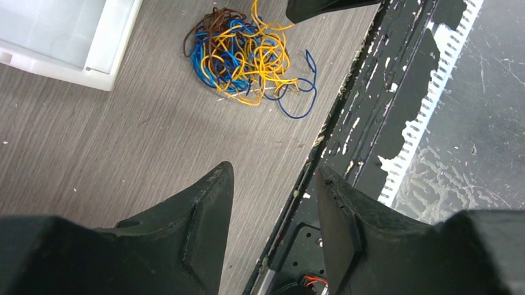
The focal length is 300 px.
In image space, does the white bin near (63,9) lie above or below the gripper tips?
The white bin near (63,9) appears above the gripper tips in the shot.
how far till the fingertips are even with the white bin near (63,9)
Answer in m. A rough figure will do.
0.18 metres in the pointing direction.
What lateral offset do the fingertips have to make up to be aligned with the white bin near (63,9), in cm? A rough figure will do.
It's 20 centimetres left.
